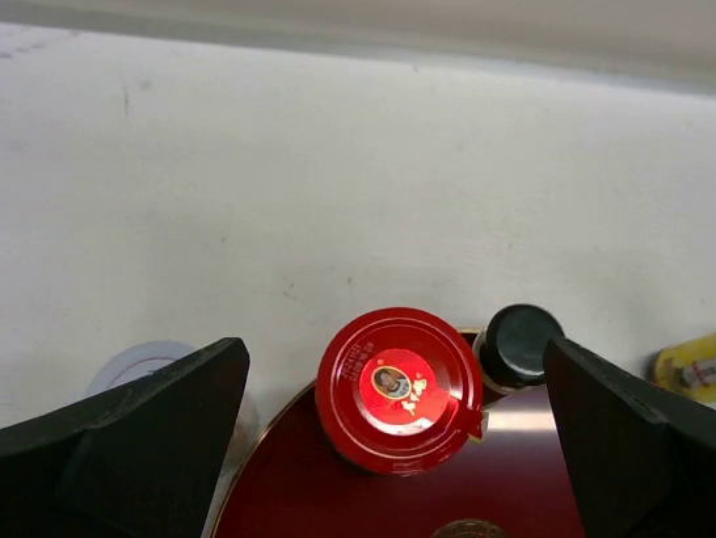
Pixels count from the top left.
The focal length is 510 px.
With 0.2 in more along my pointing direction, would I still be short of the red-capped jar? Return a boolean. True
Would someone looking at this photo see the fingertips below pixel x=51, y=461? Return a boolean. False
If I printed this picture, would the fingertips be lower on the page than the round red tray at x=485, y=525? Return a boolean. False
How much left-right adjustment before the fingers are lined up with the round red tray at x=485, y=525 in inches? 2.0 in to the right
